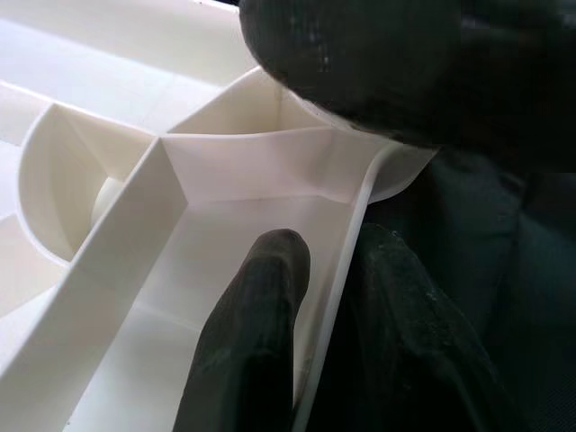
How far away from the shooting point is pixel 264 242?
0.082 m

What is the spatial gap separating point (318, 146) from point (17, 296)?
0.355ft

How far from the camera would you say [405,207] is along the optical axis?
0.133 metres

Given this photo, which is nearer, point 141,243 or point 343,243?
point 343,243

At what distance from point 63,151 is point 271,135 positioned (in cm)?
7.4

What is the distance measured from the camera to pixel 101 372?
0.367ft

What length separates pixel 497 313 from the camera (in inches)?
4.52

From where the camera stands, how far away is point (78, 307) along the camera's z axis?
96 mm

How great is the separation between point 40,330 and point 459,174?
0.459 ft

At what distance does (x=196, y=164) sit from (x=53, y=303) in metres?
0.058

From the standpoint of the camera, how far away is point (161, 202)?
12.4 cm

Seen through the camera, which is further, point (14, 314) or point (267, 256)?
point (14, 314)

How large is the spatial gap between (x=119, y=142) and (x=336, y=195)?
78 millimetres

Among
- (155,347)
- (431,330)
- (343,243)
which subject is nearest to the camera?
(431,330)

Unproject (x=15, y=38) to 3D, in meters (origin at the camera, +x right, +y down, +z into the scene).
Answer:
(-0.131, -0.084, 0.175)

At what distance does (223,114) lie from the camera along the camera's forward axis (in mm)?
130

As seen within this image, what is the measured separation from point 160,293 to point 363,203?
76mm

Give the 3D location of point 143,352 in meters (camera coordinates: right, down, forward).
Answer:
(-0.046, 0.043, 0.115)

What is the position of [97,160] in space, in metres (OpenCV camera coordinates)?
(-0.072, -0.020, 0.137)

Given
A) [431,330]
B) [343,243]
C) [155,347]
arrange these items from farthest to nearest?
1. [155,347]
2. [343,243]
3. [431,330]

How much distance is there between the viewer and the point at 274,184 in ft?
0.429

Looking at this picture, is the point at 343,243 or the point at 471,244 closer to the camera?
the point at 343,243

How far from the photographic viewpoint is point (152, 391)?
4.32 inches
